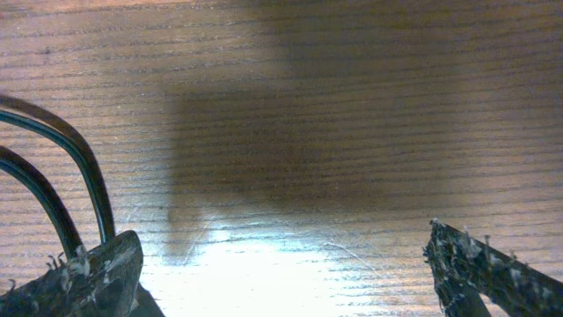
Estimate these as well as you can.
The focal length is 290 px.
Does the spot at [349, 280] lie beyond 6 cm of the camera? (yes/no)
yes
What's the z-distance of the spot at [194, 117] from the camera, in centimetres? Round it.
12 cm
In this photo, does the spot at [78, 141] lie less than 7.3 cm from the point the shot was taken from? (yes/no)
no
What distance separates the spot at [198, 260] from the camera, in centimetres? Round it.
12 cm
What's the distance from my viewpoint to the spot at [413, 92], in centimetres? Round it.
12 cm
